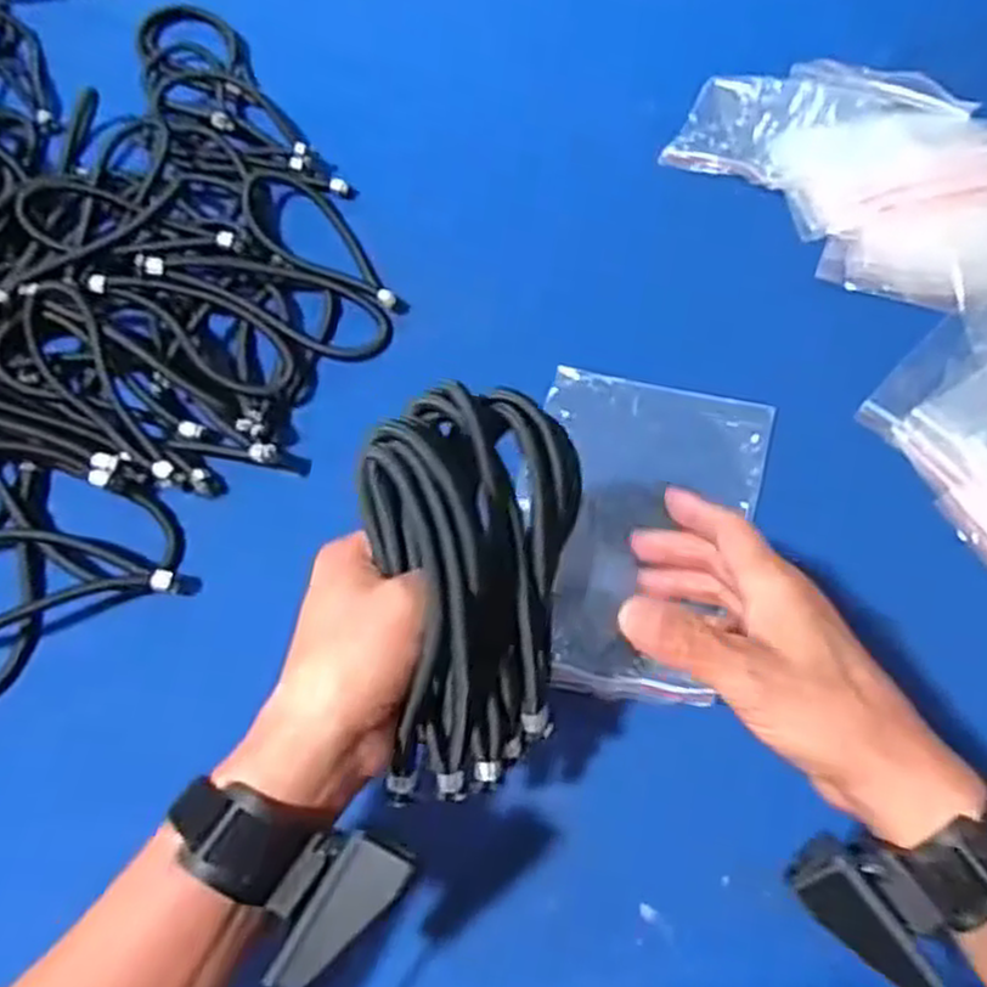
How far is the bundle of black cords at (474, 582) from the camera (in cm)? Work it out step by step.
Edges: (451, 383), (490, 789)
Physical size ≈ 18.5 cm
Size in the image = √((490 - 451)² + (789 - 383)²) = 408 px
Focal length ≈ 900 px
Distance = focal length × physical size / size in the image = 900 × 18.5 / 408 = 40.8 cm
